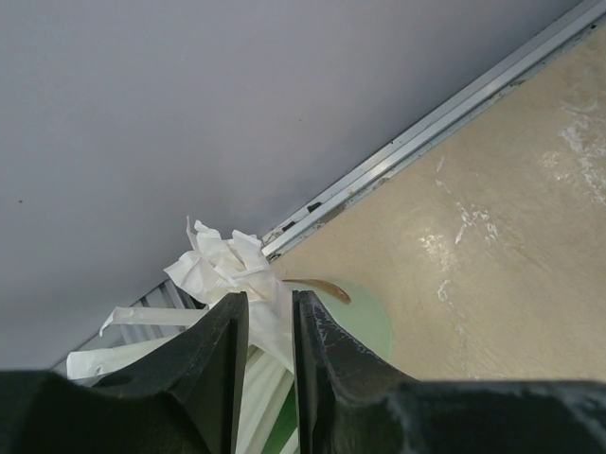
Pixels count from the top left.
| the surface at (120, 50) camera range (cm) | 18.3 |
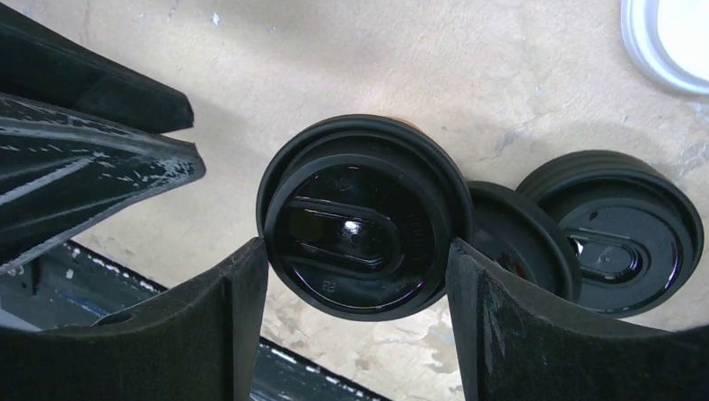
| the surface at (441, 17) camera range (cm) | 20.4 |
